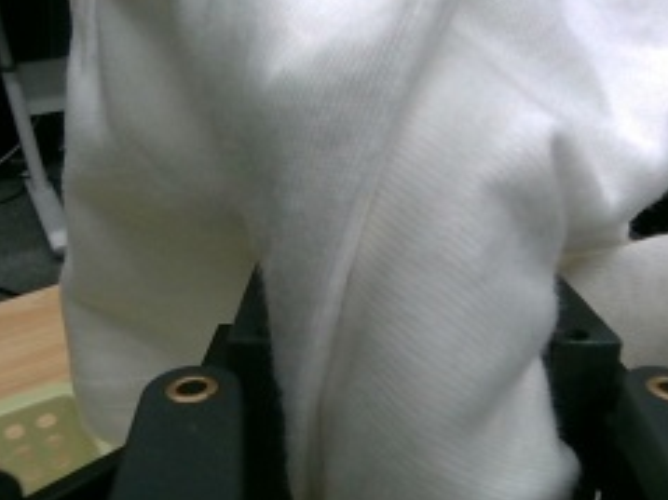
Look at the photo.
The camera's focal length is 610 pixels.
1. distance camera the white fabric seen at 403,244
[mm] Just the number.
61
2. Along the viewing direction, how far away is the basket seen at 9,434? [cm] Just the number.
30.2
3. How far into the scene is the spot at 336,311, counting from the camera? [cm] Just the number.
6.4
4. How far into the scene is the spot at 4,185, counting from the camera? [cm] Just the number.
186.7
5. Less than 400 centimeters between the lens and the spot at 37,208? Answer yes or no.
Yes
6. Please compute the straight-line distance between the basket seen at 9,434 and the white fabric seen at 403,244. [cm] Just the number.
30.9
